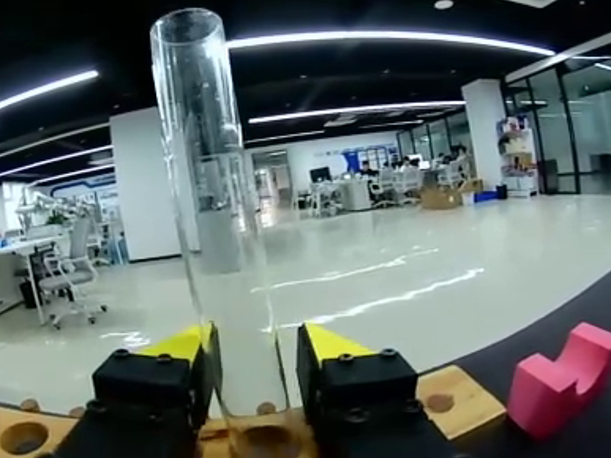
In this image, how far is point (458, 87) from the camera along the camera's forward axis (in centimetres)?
536.7

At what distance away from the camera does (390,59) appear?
4.542m

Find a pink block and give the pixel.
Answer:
(566, 376)

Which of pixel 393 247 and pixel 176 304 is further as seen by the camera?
pixel 393 247

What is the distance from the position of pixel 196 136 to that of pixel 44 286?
121.91 inches

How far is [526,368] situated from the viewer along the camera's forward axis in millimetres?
152

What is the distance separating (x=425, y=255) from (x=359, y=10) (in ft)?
9.125

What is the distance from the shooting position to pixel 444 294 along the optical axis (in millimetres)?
2265

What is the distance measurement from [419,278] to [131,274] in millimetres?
3427

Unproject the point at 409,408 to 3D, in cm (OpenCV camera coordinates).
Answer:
(2.7, 4.5, 7.3)

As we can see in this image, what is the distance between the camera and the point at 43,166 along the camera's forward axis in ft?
14.453

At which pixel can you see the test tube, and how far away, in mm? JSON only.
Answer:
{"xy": [199, 153], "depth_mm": 92}

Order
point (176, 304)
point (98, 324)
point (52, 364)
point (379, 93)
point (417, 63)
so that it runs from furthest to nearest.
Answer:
point (379, 93)
point (417, 63)
point (176, 304)
point (98, 324)
point (52, 364)

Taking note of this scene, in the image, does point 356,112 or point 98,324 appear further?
point 356,112

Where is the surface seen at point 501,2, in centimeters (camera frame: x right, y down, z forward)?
(257.9, -271.5, 291.6)

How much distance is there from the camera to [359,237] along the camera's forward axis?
4403 mm

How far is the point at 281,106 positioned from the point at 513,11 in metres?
3.824

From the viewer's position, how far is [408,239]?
395.4 cm

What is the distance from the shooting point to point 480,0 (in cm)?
293.8
